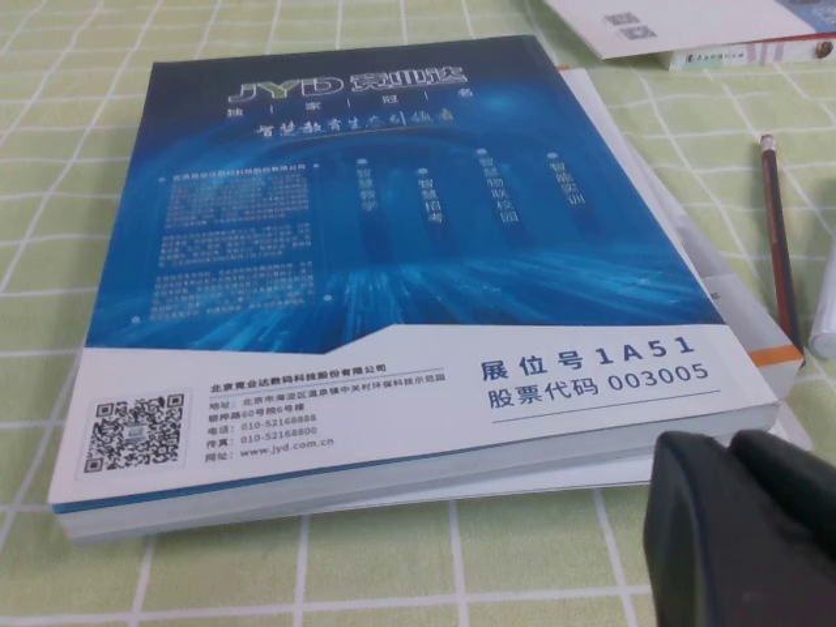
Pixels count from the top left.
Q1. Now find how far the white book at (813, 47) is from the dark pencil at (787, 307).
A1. 27.5 cm

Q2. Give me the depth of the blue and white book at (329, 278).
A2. 29.0 cm

